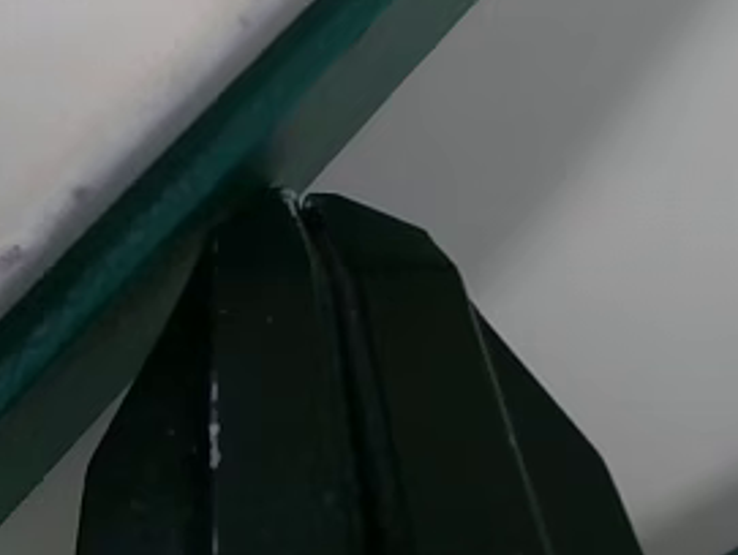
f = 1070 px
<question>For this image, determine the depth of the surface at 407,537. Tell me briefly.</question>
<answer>I'd estimate 6.1 cm.</answer>
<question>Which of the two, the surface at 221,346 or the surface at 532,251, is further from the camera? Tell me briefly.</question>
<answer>The surface at 532,251, it's more distant.</answer>
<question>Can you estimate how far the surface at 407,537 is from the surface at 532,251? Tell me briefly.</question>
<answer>The distance is about 8.5 cm.</answer>
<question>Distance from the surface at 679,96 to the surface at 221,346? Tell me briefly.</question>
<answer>About 10.6 cm apart.</answer>
